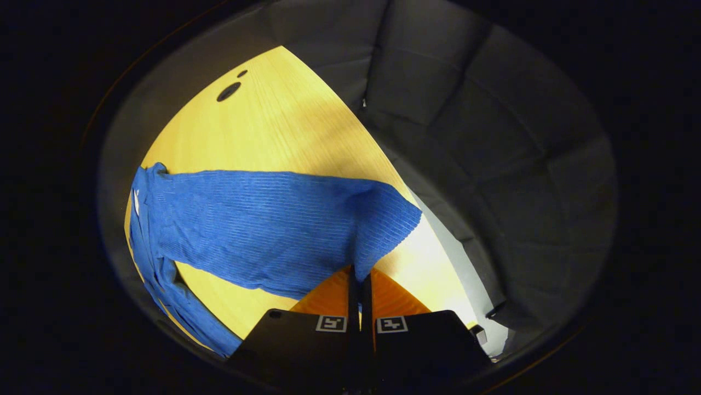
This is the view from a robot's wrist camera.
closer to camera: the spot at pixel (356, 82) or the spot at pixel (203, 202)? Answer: the spot at pixel (203, 202)
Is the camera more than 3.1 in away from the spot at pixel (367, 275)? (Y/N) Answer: Y
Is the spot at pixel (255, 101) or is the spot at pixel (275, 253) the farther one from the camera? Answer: the spot at pixel (255, 101)
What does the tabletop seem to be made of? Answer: Light wood or wood laminate
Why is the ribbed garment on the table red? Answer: It's blue, not red.
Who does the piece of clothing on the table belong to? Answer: I can't tell from the photo who owns it.
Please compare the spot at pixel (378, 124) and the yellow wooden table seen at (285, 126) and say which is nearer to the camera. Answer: the yellow wooden table seen at (285, 126)
